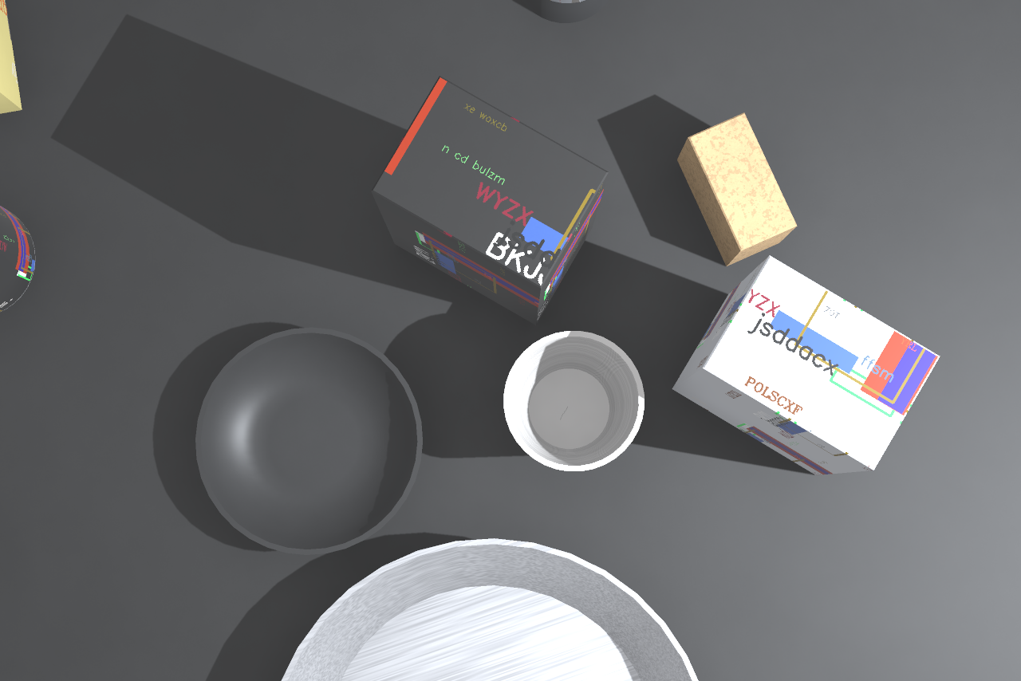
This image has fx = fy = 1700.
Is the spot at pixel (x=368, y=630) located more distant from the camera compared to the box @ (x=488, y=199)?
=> Yes
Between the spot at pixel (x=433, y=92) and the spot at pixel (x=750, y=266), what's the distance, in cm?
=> 25.0
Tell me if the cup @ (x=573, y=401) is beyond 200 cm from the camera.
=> No
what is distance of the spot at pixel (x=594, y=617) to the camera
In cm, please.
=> 94.6
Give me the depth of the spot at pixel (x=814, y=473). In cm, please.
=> 95.5
